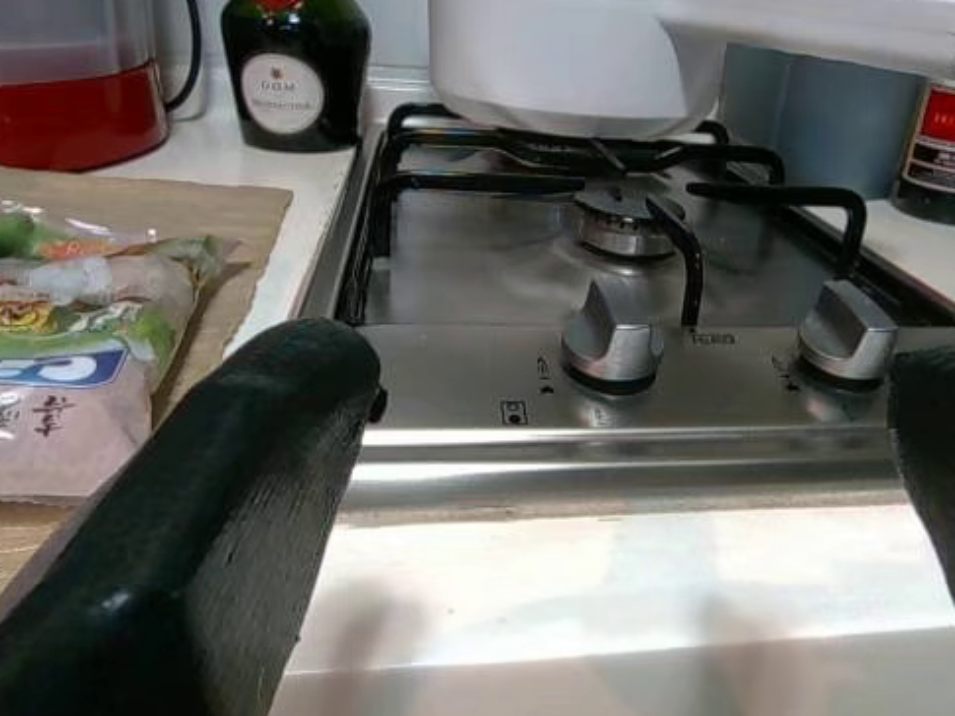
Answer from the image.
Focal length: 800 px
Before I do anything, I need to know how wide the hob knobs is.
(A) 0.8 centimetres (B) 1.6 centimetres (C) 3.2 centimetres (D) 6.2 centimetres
C
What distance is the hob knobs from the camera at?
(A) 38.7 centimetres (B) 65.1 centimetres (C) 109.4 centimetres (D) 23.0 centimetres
D
